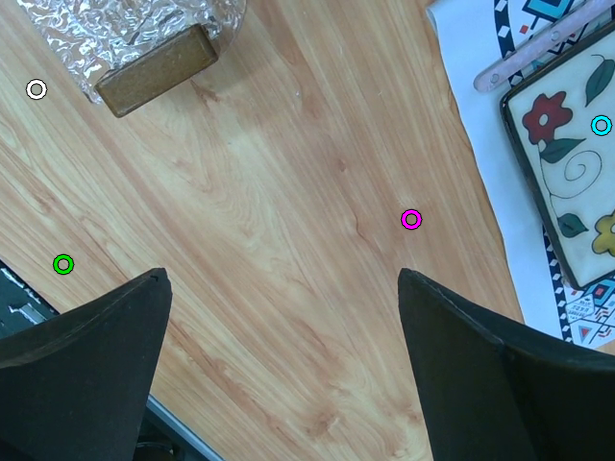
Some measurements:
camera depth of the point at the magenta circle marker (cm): 35.0
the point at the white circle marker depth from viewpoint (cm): 25.6
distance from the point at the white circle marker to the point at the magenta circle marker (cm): 29.0
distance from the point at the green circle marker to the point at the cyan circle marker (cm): 42.9
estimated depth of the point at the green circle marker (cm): 31.3
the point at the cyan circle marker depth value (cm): 32.4
